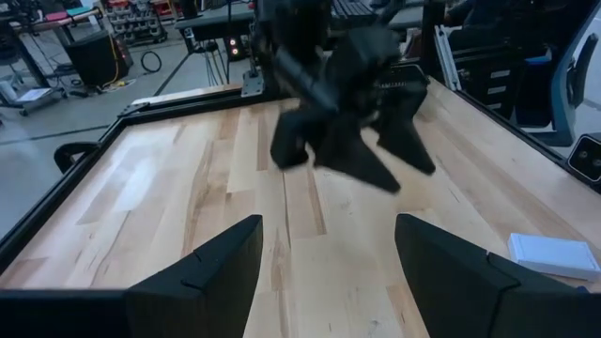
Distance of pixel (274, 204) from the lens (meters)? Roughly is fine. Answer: Pixel (274, 204) sits about 0.41 m away.
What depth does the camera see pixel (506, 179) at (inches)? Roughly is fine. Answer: 15 in or so.
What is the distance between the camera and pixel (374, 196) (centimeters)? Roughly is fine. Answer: Depth: 40 cm.
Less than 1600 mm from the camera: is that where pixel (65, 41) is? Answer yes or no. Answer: no
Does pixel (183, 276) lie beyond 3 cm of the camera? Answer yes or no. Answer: yes
